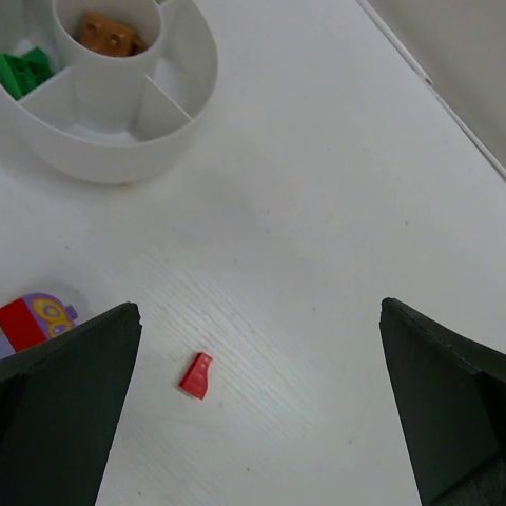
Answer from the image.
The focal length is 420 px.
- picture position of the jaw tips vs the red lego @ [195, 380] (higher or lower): higher
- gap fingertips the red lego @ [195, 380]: 20cm
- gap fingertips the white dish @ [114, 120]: 23cm
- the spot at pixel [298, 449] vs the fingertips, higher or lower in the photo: lower
